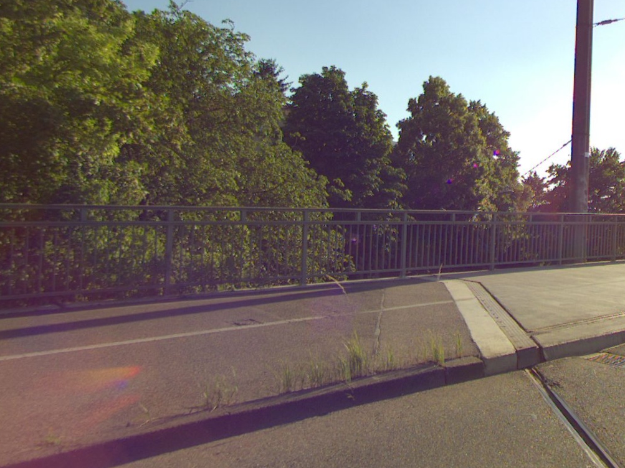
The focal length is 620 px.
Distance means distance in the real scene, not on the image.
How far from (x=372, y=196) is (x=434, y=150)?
8.48 m

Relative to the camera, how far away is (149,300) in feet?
28.1

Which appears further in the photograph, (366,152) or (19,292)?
(366,152)

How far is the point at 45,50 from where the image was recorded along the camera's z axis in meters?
8.22

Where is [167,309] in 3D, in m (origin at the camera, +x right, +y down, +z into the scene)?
(-1.70, 0.87, 7.83)

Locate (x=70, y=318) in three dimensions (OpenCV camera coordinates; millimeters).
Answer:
(-2629, 887, 7301)

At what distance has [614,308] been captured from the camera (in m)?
8.08

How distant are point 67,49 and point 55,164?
200cm

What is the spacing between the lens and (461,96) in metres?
43.8

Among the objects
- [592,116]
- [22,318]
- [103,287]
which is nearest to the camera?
[22,318]

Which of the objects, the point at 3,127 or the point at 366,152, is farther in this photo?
the point at 366,152

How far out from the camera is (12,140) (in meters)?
8.61

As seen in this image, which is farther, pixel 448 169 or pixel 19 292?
pixel 448 169

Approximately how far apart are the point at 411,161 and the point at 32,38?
38.9 metres

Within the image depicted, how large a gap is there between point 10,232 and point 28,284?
2.21 ft

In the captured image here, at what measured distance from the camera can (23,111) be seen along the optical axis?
325 inches

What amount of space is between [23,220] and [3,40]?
7.67 feet

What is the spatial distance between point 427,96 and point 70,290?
130ft

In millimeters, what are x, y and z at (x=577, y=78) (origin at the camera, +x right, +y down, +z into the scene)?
(6620, -3753, 14607)

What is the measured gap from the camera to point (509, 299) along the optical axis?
8.75m

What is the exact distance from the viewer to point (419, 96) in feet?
148

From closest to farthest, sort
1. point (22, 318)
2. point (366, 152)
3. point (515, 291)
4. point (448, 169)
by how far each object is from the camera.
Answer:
point (22, 318) → point (515, 291) → point (366, 152) → point (448, 169)

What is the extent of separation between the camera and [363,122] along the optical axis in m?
35.2
